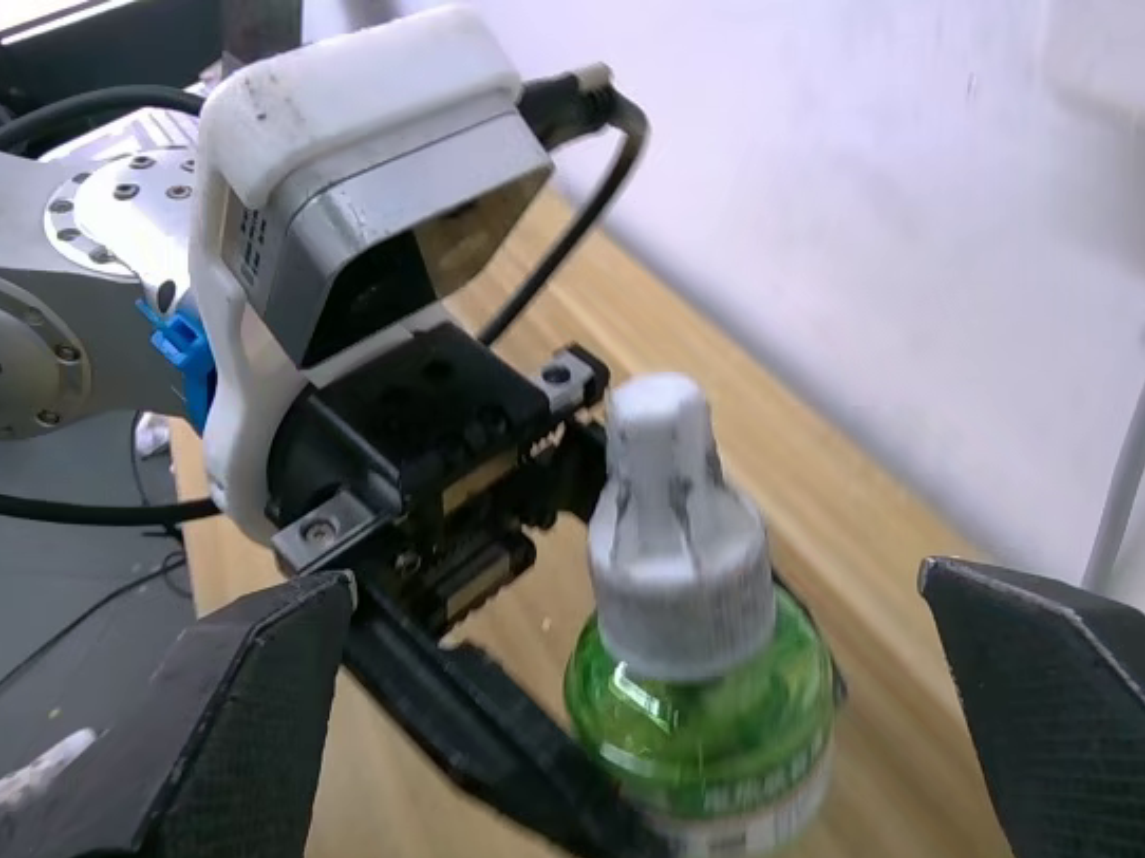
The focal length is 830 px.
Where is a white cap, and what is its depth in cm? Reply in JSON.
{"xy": [681, 569], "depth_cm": 12.6}
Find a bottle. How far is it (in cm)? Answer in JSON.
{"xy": [700, 675], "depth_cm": 13.5}
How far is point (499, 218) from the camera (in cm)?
13.3
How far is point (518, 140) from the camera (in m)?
0.121
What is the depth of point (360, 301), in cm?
13.0
